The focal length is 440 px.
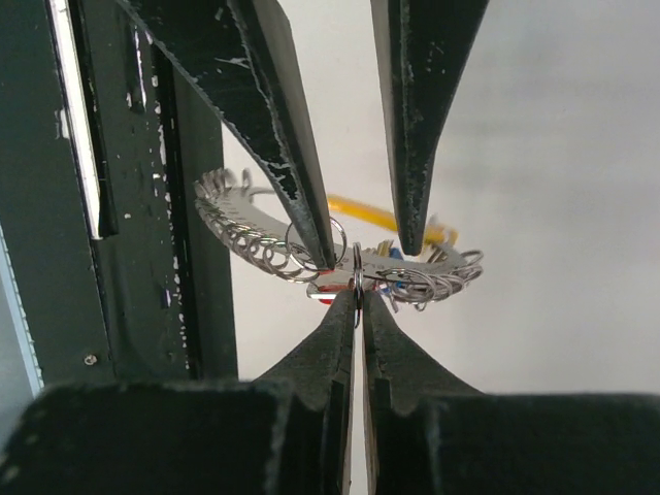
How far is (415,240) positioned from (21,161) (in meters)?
0.314

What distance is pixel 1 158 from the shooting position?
319 mm

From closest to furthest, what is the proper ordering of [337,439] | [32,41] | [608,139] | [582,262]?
[337,439]
[32,41]
[608,139]
[582,262]

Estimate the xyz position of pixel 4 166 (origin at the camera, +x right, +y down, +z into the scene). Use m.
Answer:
(-0.224, -0.056, 0.322)

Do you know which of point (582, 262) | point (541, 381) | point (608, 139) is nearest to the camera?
point (608, 139)

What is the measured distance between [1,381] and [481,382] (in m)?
0.418

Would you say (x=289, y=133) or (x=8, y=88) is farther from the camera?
(x=8, y=88)

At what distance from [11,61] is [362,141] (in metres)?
0.233

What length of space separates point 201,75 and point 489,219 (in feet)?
1.030

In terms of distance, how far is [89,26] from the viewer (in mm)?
294

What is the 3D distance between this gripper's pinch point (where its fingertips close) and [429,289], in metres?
0.033

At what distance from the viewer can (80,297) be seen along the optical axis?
1.175 ft

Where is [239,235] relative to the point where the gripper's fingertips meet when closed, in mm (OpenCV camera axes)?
(-44, -22, 23)

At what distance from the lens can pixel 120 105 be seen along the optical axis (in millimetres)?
313

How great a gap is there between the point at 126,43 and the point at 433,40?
0.285 meters

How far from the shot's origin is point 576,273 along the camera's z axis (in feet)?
1.239

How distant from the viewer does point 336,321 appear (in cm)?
11.4

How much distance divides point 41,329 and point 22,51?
20.5 cm

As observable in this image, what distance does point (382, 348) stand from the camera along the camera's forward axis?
0.313 feet

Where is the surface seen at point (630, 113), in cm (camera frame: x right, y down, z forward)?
(23.6, -10.5, 32.8)

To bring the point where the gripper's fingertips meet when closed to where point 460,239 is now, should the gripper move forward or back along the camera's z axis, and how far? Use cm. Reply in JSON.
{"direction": "forward", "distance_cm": 21.2}

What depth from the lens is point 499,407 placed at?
3.2 centimetres

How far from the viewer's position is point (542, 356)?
0.408 meters

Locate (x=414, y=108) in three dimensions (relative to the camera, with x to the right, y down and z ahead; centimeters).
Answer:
(1.7, -2.8, 8.8)

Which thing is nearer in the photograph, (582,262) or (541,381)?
(582,262)

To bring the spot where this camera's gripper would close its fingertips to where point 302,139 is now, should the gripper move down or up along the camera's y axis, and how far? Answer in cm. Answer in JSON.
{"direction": "up", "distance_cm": 4.2}

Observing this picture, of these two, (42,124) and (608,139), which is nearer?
(42,124)
